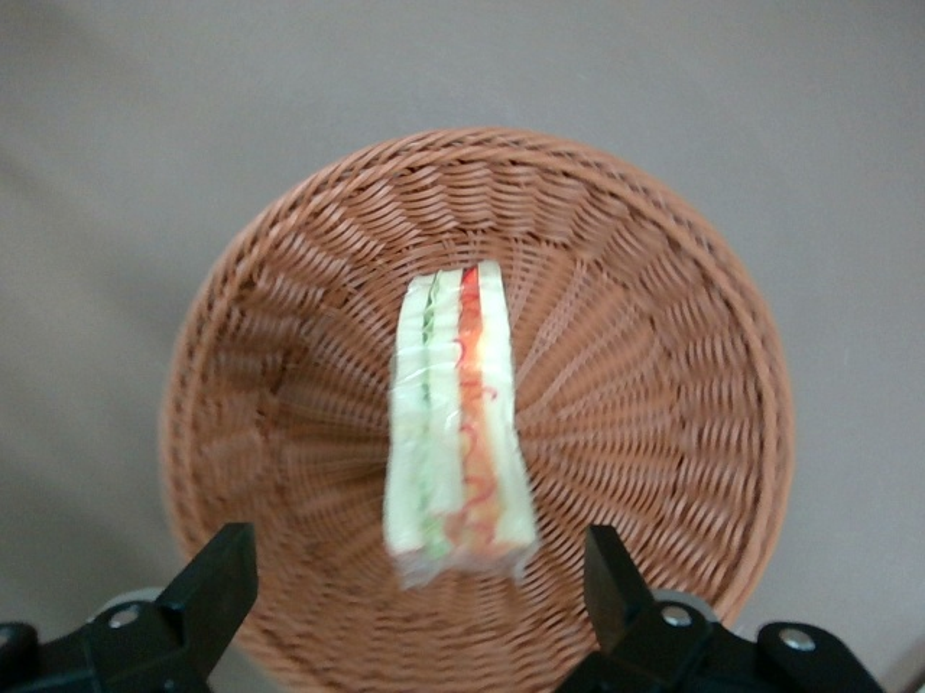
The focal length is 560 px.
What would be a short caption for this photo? Wrapped sandwich in a wicker basket
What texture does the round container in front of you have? Woven wicker
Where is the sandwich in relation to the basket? The sandwich is in the basket.
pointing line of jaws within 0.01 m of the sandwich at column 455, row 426 no
